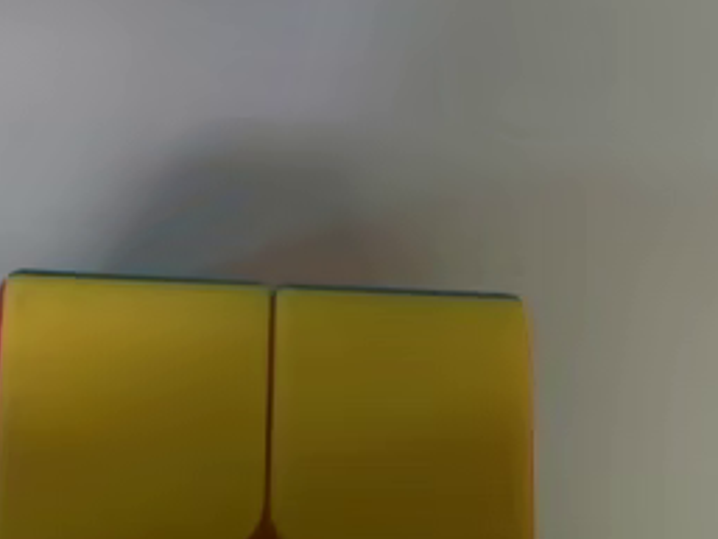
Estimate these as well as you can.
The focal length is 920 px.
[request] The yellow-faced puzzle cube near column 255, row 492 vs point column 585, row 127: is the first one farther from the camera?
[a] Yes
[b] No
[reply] [b] No
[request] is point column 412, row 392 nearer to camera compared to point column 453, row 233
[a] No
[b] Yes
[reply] [b] Yes
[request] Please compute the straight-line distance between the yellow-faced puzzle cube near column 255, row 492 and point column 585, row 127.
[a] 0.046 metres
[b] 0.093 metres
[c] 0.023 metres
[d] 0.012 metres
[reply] [b] 0.093 metres
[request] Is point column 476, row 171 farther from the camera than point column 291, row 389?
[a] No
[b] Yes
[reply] [b] Yes
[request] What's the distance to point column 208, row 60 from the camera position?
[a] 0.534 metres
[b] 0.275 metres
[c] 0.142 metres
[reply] [c] 0.142 metres
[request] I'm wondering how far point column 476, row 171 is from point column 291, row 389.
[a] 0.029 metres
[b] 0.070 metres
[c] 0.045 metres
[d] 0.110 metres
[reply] [b] 0.070 metres
